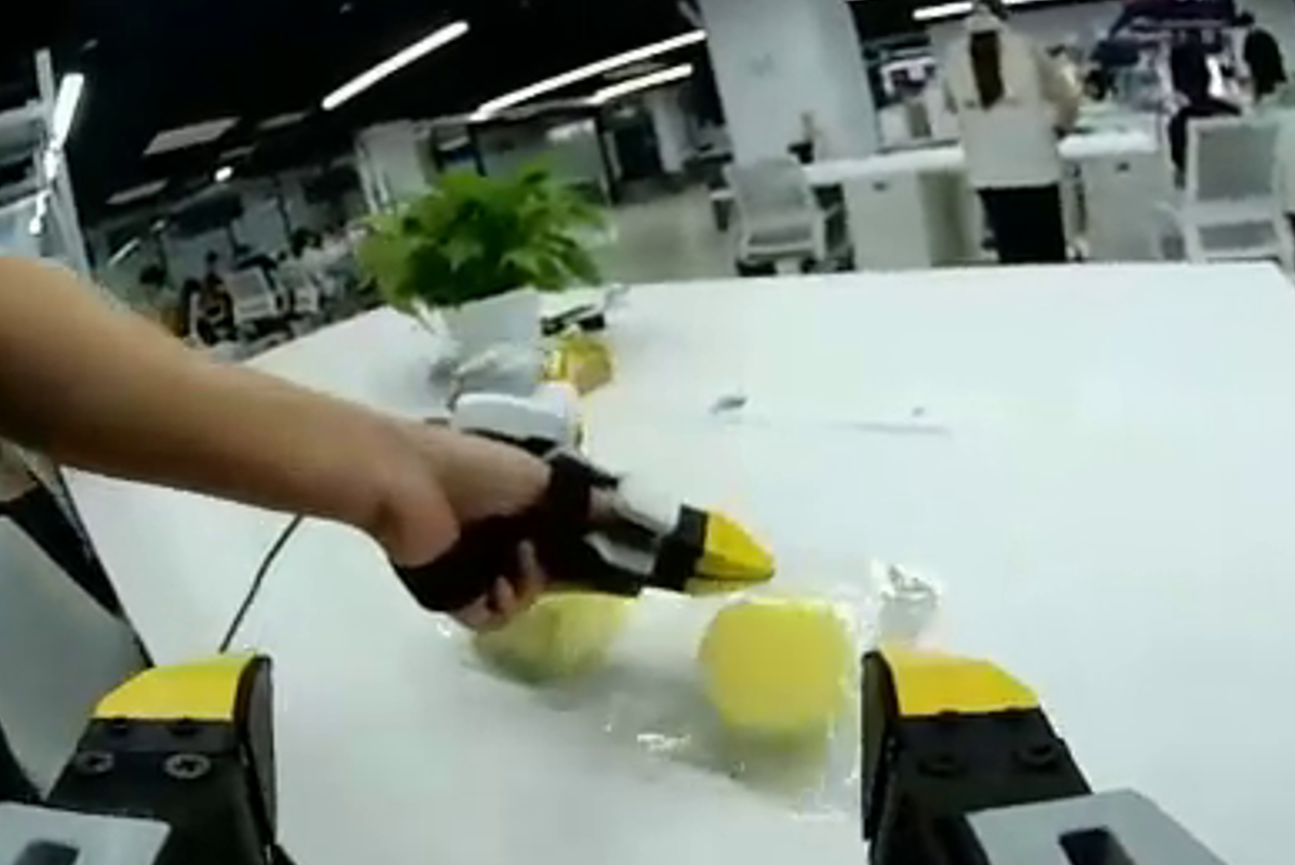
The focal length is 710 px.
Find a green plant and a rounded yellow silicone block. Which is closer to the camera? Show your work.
Green plant: at (472, 238), depth ≈ 98.0 cm
Rounded yellow silicone block: at (775, 656), depth ≈ 30.9 cm
Comparison: 30.9 < 98.0
Closer: rounded yellow silicone block
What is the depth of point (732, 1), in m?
5.144
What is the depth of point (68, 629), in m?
0.418
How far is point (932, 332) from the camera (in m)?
0.793
